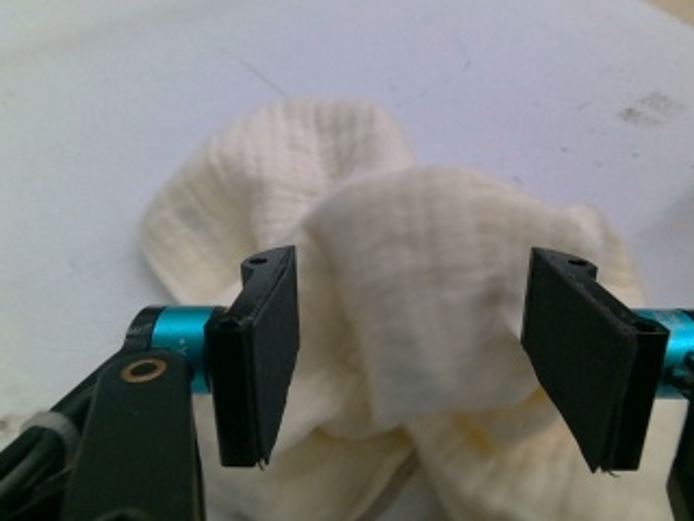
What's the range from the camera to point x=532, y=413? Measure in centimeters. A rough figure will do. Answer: Approximately 10 cm.
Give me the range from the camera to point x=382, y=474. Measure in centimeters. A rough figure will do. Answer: Approximately 14 cm.
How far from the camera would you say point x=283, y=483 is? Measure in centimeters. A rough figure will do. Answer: Approximately 12 cm.
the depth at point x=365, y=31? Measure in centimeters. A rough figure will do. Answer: Approximately 30 cm.
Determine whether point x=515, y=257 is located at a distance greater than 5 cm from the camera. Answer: Yes.
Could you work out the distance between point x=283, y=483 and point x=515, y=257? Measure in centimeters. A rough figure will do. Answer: Approximately 8 cm.
